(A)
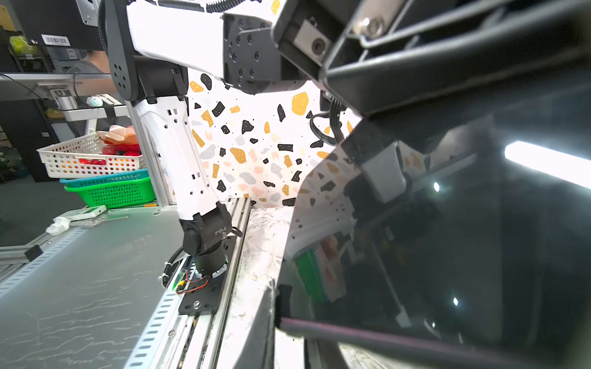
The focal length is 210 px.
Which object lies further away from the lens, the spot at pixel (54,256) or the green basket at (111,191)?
Of the spot at pixel (54,256) and the green basket at (111,191), the camera is farther from the green basket at (111,191).
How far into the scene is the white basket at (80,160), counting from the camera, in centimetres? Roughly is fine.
From the viewpoint of this photo, the white basket at (80,160) is 63cm away.
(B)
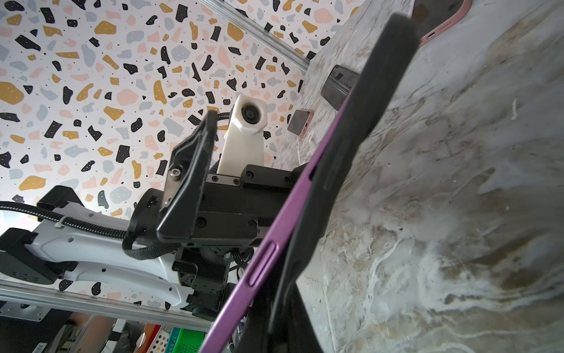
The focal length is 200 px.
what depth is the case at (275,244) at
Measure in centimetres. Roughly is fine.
The z-distance from the camera to the case at (275,244) is 7cm.
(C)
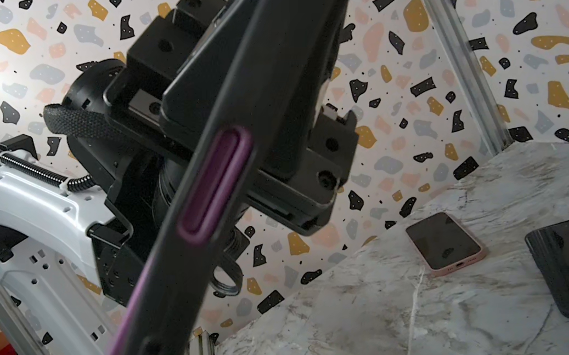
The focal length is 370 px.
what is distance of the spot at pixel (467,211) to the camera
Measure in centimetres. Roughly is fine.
The spot at pixel (467,211) is at a depth of 68cm.
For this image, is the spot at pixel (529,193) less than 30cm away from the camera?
No.
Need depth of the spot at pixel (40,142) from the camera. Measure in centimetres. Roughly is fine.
The distance from the camera to the spot at pixel (40,142) comes out to 65cm.
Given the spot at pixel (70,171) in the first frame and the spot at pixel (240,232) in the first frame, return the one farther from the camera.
Of the pair the spot at pixel (70,171) in the first frame and the spot at pixel (240,232) in the first frame, the one farther out is the spot at pixel (70,171) in the first frame.
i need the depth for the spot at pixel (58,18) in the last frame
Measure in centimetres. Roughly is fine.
In camera coordinates, the spot at pixel (58,18) in the last frame has a depth of 65cm.
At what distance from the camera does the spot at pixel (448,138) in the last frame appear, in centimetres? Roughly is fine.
The camera sees the spot at pixel (448,138) in the last frame at a depth of 86cm.
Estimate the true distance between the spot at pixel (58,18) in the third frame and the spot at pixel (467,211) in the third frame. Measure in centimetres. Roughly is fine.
The 3D distance between the spot at pixel (58,18) in the third frame and the spot at pixel (467,211) in the third frame comes to 81cm.
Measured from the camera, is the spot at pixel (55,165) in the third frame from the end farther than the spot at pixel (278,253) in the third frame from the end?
Yes.
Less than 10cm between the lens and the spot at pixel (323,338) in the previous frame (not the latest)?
No.
